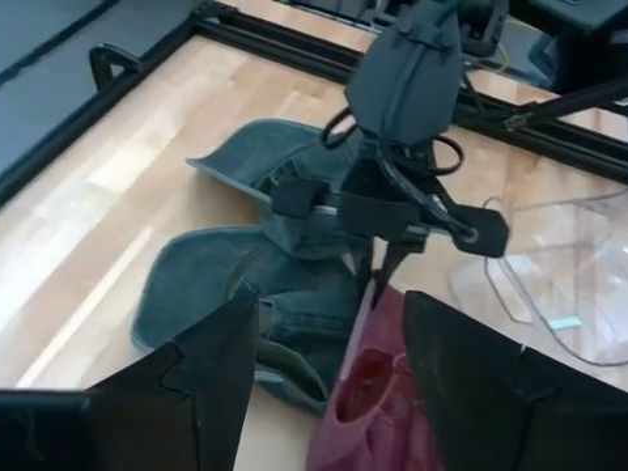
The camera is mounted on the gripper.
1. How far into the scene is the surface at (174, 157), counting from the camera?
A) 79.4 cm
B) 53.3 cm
B
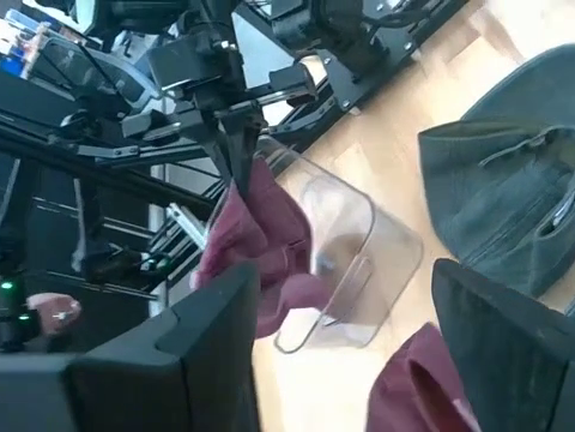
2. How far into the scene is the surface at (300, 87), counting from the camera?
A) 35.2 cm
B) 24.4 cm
A
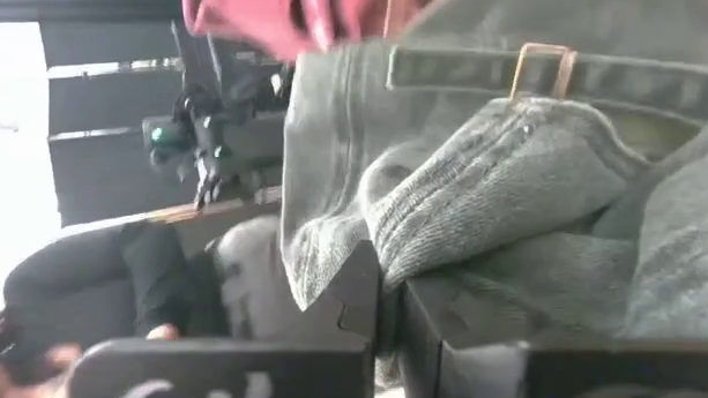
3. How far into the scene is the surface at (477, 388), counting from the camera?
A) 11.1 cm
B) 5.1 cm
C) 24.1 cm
B
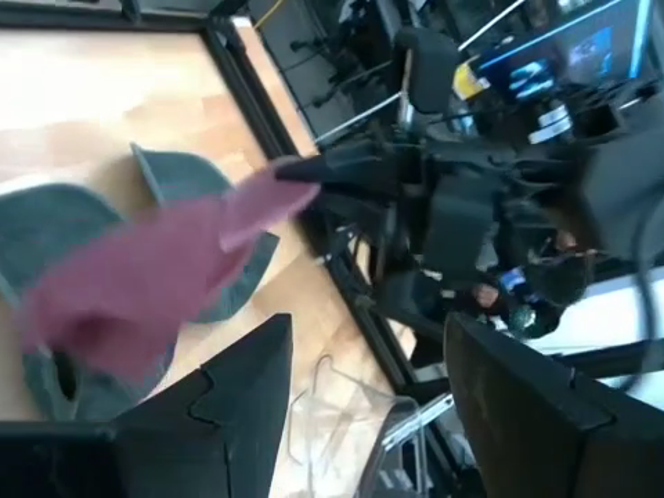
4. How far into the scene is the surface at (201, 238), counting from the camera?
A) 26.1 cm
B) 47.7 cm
A
